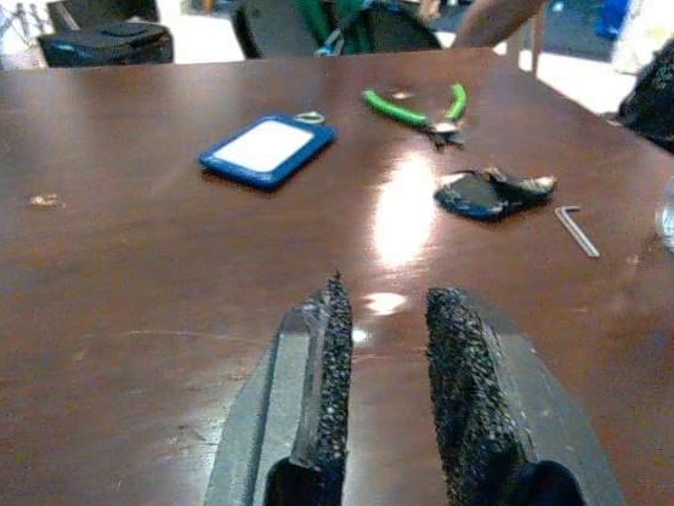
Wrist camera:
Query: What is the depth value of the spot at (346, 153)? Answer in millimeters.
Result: 371 millimeters from the camera.
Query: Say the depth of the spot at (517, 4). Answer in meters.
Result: About 0.831 meters from the camera.
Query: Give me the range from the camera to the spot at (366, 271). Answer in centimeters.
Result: Maybe 25.2 centimeters.
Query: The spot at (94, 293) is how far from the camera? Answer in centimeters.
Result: 23.6 centimeters, roughly.
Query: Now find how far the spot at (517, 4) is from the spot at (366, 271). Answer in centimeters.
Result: I'd say 78.4 centimeters.
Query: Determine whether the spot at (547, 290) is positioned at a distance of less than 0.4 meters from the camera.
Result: yes
